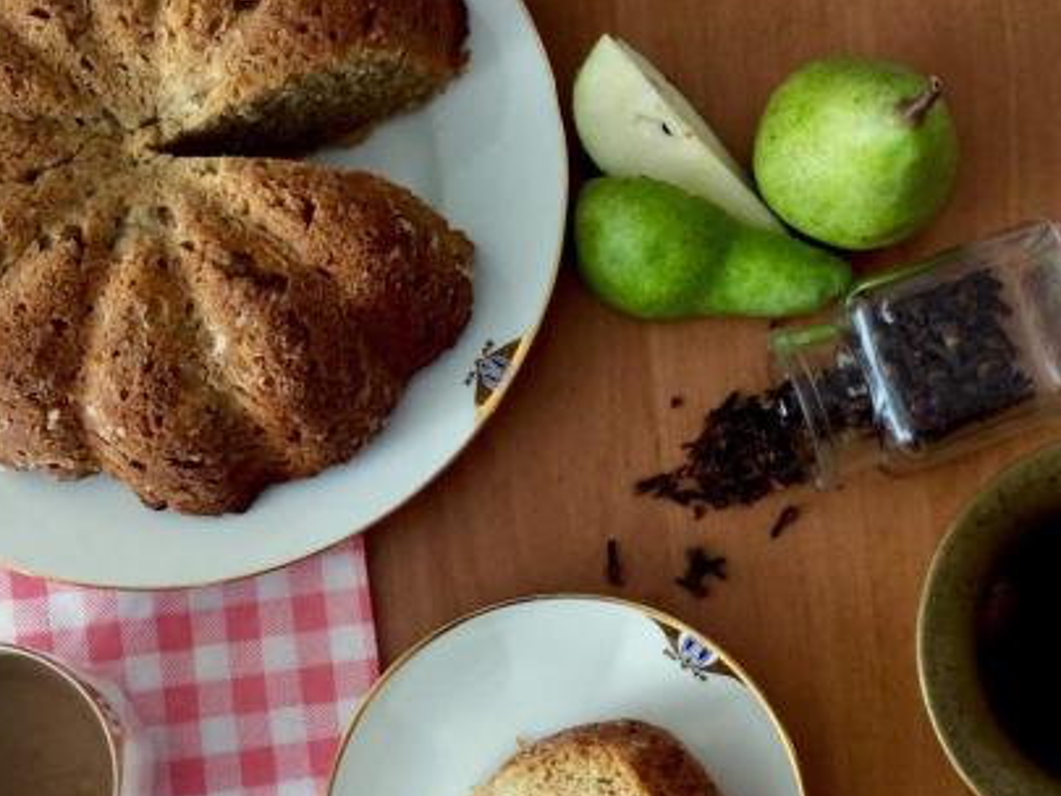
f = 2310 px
The actual length of the green pear at <692, 257> is close to 4 in.
